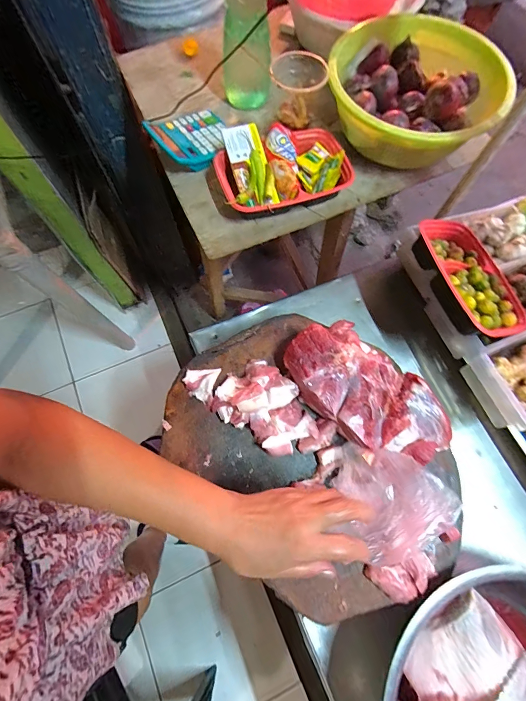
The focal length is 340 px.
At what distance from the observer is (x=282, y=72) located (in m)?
0.561

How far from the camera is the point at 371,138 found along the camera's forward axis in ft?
1.789

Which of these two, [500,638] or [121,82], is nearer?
[500,638]

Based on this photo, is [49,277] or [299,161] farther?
[49,277]

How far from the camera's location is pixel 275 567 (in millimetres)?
312

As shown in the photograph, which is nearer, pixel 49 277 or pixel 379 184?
pixel 379 184

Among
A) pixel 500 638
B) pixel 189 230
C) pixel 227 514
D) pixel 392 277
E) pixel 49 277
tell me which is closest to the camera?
pixel 227 514

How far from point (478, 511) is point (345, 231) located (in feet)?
2.090

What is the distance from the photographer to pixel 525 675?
41.6 centimetres

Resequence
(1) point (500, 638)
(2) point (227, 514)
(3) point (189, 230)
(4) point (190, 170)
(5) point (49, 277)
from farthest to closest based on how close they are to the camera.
(3) point (189, 230) → (5) point (49, 277) → (4) point (190, 170) → (1) point (500, 638) → (2) point (227, 514)

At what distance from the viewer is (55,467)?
11.85 inches

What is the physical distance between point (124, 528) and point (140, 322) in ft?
3.228

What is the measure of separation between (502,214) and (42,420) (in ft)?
2.896

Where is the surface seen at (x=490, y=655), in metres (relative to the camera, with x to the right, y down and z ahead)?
(0.291, 0.390, 0.430)

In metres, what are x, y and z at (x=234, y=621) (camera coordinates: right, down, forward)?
(-0.089, 0.833, 1.033)

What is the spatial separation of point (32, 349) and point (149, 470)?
1241 mm

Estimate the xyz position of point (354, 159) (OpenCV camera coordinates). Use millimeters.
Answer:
(172, -359, 630)

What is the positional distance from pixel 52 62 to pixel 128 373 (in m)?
0.928

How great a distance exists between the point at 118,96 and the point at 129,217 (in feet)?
1.293

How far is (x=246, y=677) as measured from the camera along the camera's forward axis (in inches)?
39.12

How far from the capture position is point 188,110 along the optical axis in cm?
65.8

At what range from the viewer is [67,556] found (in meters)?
0.381

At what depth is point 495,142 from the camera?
52.3 cm
